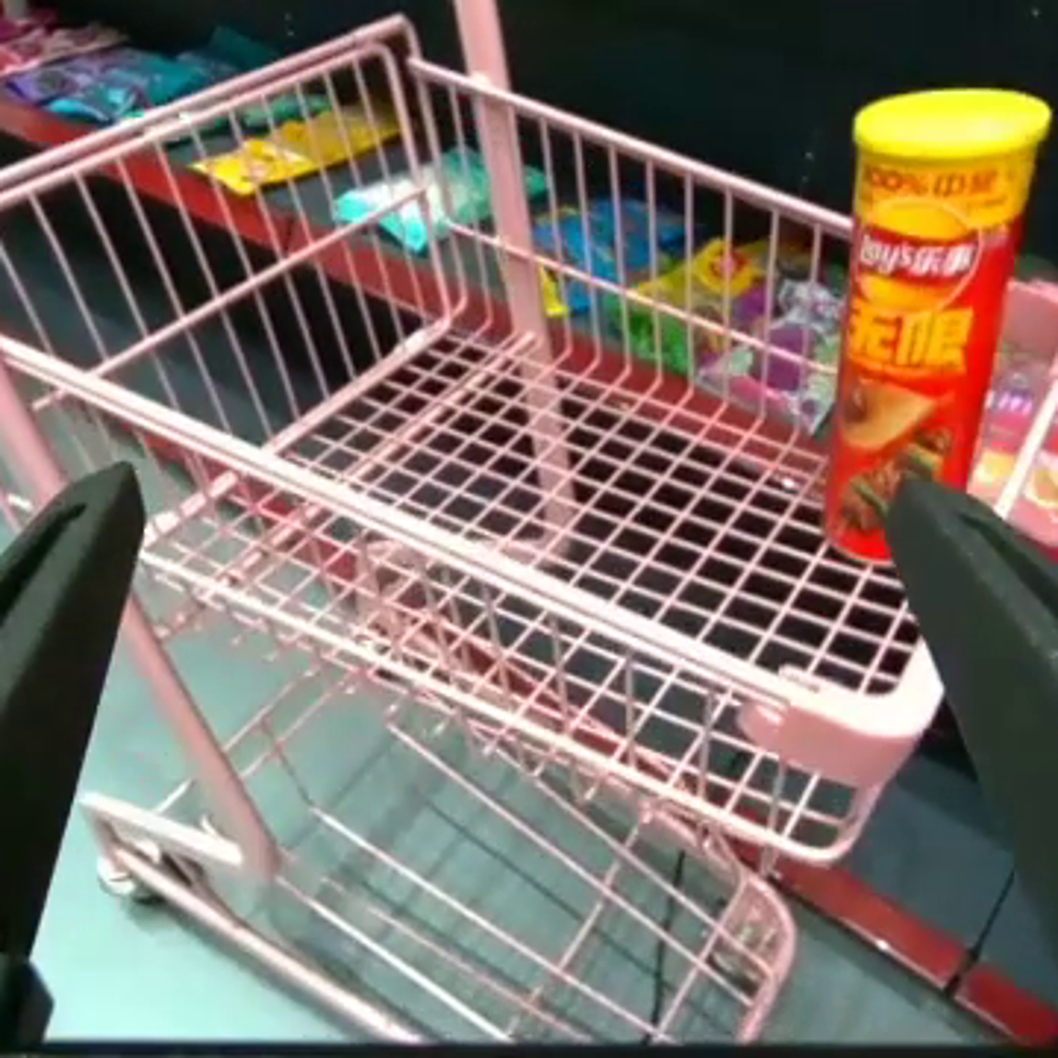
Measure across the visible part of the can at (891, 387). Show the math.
Actual size: about 21.0 cm
Edges: (854, 554), (959, 89)
Apparent size = sqrt((959 - 854)^2 + (554 - 89)^2) = 477 px
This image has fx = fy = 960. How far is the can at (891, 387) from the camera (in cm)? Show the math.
Distance = focal length * actual size / apparent size = 960 * 21.0 / 477 = 42.3 cm
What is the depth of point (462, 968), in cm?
91.2
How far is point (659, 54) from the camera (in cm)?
93.2
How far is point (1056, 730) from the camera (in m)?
0.09
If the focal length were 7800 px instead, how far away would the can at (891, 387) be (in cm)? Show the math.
Distance = focal length * actual size / apparent size = 7800 * 21.0 / 477 = 343.4 cm
